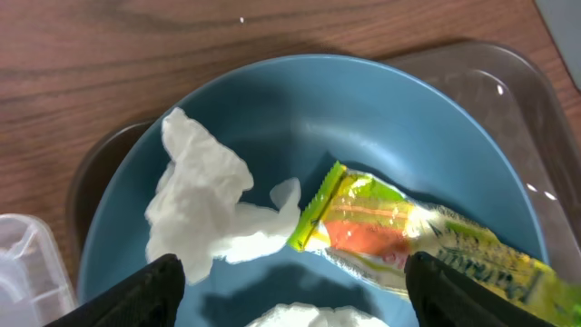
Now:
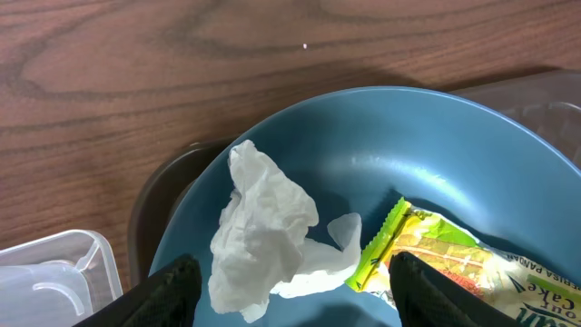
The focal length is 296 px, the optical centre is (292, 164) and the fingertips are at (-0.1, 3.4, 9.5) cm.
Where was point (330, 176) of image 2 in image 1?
[272, 145]
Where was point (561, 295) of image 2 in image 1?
[469, 235]
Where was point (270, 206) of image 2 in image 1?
[196, 167]
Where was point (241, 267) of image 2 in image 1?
[175, 228]
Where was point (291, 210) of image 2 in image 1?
[221, 171]
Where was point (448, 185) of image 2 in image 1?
[378, 148]
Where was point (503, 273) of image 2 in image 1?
[425, 222]
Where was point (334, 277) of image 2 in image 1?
[275, 239]
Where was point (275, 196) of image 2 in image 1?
[202, 159]
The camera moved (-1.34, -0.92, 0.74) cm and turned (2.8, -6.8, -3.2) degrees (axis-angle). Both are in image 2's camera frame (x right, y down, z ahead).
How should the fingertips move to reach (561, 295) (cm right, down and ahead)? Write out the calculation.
In image 1: (469, 235)
Lens distortion: small
Corrected for the turn = (469, 235) rotated by (-2.8, 6.8, 3.2) degrees = (518, 269)
Parallax in x = 518 - 561 = -43 px
Pixels from centre = 518 - 292 = 226 px
Depth = (focal length · move right - pixels from centre · move ahead) / parallax = (296 · (-1.34) - 226 · 0.74) / (-43) = (-396.64 - 167.24) / (-43) = -563.88 / (-43) = 13.1 cm
Right of the camera = (x - centre x) · depth / focal length = (561 - 292) · 13.1 / 296 = 11.9 cm
Down from the camera = (y - centre y) · depth / focal length = (295 - 164) · 13.1 / 296 = 5.8 cm
Offset = (right, down, depth) - fingertips = (11.9, 5.8, 13.1) - (-0.1, 3.4, 9.5) = (12.0, 2.4, 3.6) cm
Between the fingers? no
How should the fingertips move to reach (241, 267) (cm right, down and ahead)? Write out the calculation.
In image 1: (175, 228)
Lens distortion: small
Corrected for the turn = (175, 228) rotated by (-2.8, 6.8, 3.2) degrees = (209, 235)
Parallax in x = 209 - 241 = -32 px
Pixels from centre = 209 - 292 = -83 px
Depth = (focal length · move right - pixels from centre · move ahead) / parallax = (296 · (-1.34) - (-83) · 0.74) / (-32) = (-396.64 - (-61.42)) / (-32) = -335.22 / (-32) = 10.5 cm
Right of the camera = (x - centre x) · depth / focal length = (241 - 292) · 10.5 / 296 = -1.8 cm
Down from the camera = (y - centre y) · depth / focal length = (267 - 164) · 10.5 / 296 = 3.7 cm
Offset = (right, down, depth) - fingertips = (-1.8, 3.7, 10.5) - (-0.1, 3.4, 9.5) = (-1.7, 0.3, 1.0) cm
Between the fingers? maybe
